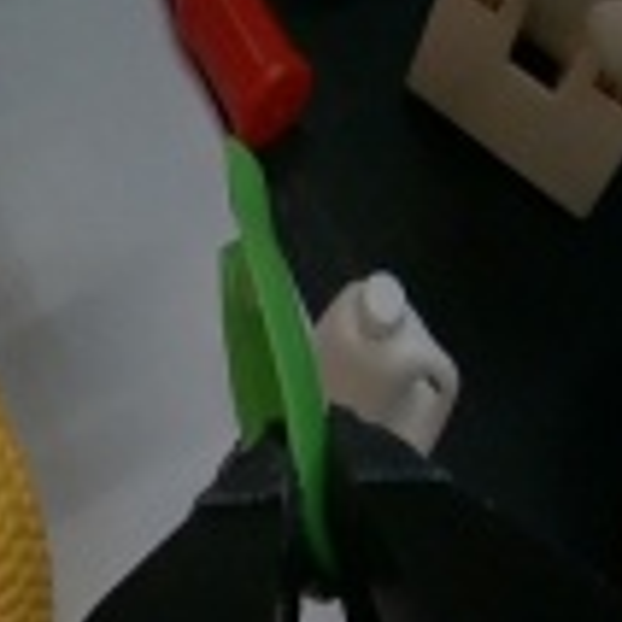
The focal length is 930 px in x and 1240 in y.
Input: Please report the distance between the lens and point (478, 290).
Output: about 11.1 in
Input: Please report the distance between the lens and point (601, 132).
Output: about 10.4 in
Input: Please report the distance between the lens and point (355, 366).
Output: about 8.4 in
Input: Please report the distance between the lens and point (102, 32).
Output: about 11.6 in
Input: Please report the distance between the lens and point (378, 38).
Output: about 11.9 in
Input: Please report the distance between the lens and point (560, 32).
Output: about 9.8 in
